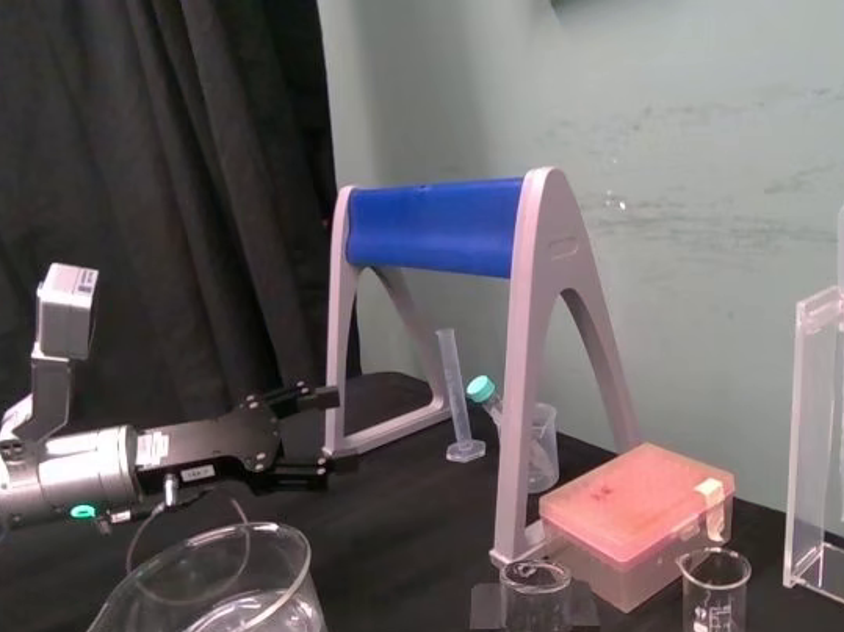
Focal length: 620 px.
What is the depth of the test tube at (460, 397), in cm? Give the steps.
Physical size ≈ 11.6 cm
Edge pixels: (456, 348), (466, 460)
Apparent size = √((466 - 456)² + (460 - 348)²) = 112 px
Depth = focal length × physical size / apparent size = 620 × 11.6 / 112 = 64.2 cm
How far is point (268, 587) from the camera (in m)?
0.329
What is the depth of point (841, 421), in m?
0.379
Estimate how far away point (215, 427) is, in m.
0.449
